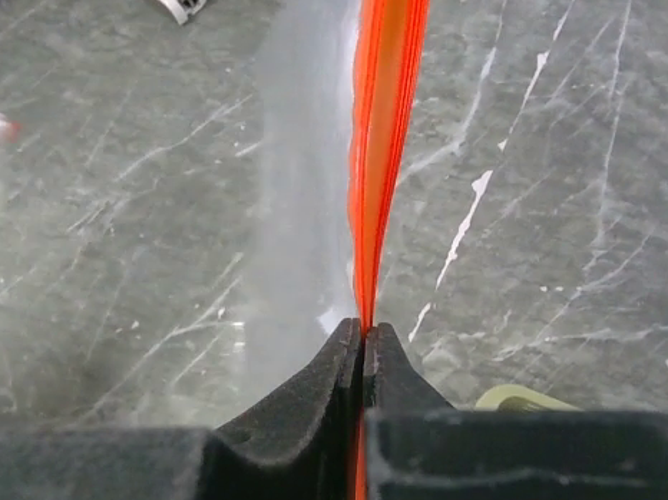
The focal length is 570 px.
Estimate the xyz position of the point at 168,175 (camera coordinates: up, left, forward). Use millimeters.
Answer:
(60, 134, 475)

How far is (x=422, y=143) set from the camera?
43.8cm

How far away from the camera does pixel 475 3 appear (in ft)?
1.55

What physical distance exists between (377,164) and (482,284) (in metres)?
0.28

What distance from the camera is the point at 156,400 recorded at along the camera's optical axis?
0.41 meters

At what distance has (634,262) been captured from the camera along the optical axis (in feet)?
1.23

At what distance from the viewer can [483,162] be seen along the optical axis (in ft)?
1.38

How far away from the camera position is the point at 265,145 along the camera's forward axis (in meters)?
0.47

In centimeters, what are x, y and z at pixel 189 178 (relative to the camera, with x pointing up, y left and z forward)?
(5.7, 11.5, 47.0)

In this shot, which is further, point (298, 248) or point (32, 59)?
point (32, 59)

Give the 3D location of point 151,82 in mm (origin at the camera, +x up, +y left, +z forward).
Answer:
(146, 158, 511)

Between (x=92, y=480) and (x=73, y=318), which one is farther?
(x=73, y=318)

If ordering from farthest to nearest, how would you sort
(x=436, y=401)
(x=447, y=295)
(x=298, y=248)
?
1. (x=298, y=248)
2. (x=447, y=295)
3. (x=436, y=401)

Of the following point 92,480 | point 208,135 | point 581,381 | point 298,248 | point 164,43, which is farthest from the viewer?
point 164,43

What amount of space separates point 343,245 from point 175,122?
18.7 cm

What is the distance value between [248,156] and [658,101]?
323 millimetres

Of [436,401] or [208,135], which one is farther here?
[208,135]

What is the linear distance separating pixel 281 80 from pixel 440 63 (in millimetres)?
134

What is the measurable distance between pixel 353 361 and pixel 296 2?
0.47 meters

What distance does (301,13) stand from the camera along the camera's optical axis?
0.51 metres

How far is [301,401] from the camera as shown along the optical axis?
90 millimetres

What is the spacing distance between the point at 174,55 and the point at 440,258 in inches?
11.94

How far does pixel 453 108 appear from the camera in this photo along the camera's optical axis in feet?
1.45
